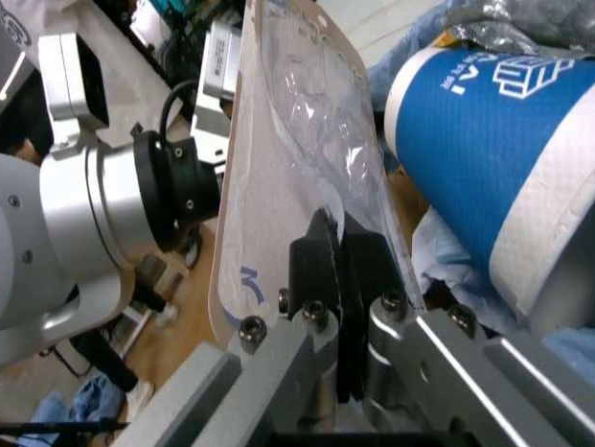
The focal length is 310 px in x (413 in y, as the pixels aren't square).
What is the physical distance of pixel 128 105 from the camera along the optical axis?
116.8 centimetres

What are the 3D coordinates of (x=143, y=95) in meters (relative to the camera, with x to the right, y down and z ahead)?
(-0.595, -0.369, 1.184)

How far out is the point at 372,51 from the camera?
522mm

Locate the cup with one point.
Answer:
(483, 136)

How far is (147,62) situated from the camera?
1214 millimetres

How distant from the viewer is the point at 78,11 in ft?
3.32

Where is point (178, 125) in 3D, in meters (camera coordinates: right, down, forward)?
(-0.498, -0.308, 1.292)

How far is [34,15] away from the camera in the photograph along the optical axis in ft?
3.11

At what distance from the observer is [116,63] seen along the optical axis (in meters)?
1.11

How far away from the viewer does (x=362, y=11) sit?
0.63 metres

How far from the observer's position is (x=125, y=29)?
3.886 feet

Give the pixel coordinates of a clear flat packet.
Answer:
(301, 146)
